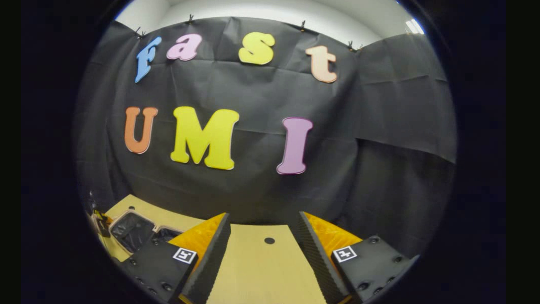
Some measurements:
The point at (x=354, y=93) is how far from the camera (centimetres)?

around 90.4 cm

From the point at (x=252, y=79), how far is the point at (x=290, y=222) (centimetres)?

around 89.2 cm

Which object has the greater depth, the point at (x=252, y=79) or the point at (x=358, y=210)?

the point at (x=358, y=210)

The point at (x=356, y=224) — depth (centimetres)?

around 85.7 cm

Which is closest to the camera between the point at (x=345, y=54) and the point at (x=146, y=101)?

the point at (x=146, y=101)

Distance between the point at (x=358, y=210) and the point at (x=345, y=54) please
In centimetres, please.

around 116.6 cm

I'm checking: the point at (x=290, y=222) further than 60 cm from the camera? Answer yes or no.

yes

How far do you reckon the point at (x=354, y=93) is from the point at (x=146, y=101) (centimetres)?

around 125.5 cm

